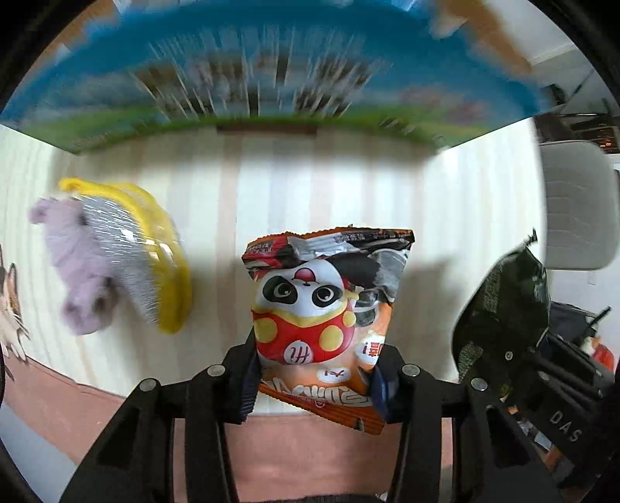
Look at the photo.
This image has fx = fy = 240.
Query: Would the striped worktop at <310, 186> be farther from the viewpoint than the surface at <484, 173>? Answer yes or no.
Result: No
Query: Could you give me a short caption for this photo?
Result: A robot gripper closes around a colorful panda snack packet on a striped tabletop.
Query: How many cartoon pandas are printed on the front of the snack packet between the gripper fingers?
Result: There is one cartoon panda on the packet.
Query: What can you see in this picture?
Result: A black gripper is around a red and orange packet with a panda on it, above a striped surface with a purple, silver and yellow item on the left, a blue and green printed object at the top and a dark green packet on the right.
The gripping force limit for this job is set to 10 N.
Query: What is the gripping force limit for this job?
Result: The gripping force limit is 10 N.
